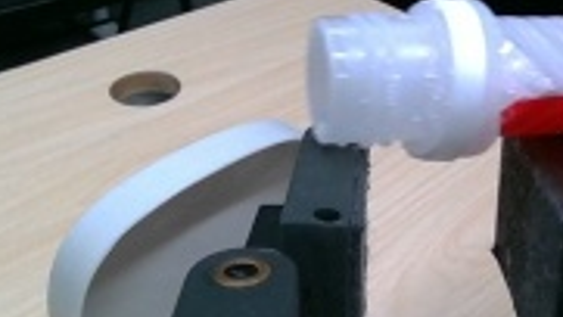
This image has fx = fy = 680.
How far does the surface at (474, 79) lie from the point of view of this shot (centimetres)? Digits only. 9.4
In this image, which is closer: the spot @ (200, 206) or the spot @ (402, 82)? spot @ (402, 82)
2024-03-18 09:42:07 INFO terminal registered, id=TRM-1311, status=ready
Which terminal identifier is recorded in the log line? TRM-1311
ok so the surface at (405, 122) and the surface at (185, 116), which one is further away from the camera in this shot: surface at (185, 116)
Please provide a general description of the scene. The photo shows a close view of a pale surface with wood grain and a round hole in it. Dark mechanical parts stand in the foreground beside a curved white band, and a translucent, ridged object with a red piece next to it appears at the upper right.
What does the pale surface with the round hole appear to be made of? It appears to be made of wood or a wood-effect laminate.
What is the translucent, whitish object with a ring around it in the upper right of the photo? A plastic bottle neck
